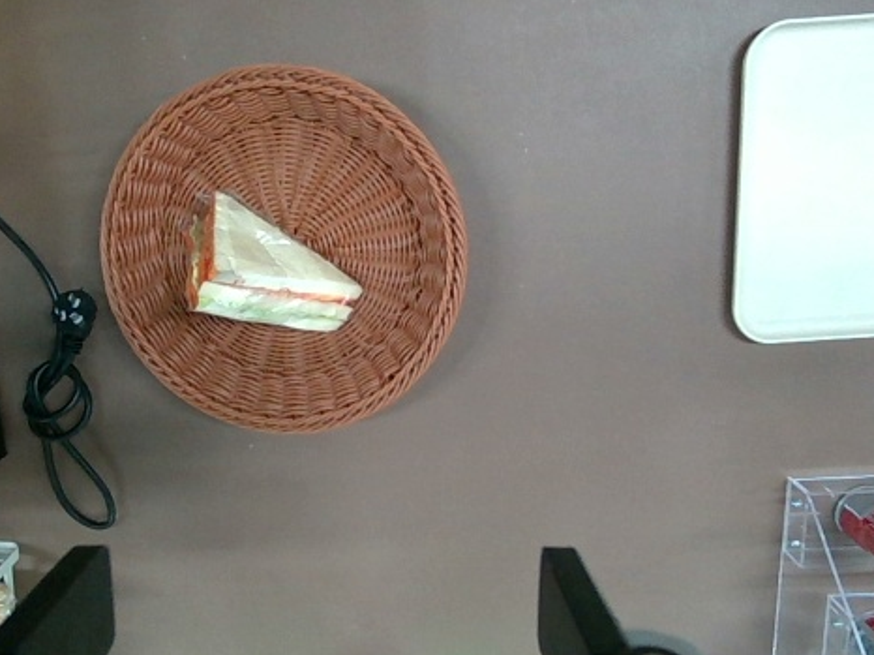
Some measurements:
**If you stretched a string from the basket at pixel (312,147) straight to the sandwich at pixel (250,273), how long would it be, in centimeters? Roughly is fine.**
14cm

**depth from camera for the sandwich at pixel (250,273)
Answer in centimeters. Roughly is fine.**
52cm

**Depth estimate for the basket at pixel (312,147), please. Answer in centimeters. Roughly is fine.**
59cm

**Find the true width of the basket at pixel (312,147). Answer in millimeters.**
288mm

